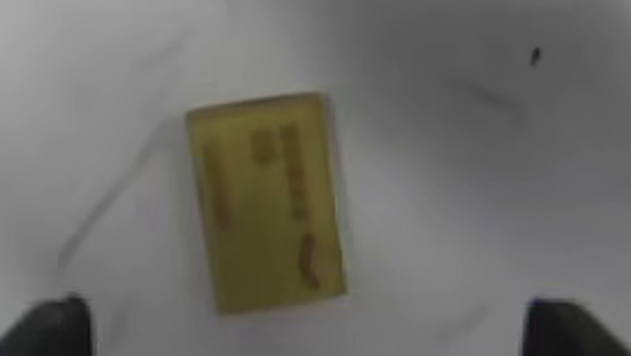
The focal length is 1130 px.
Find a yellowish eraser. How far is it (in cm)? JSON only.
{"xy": [262, 153], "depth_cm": 18.5}
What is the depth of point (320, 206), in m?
0.187
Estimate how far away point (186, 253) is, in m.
0.196
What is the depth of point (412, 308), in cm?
20.2
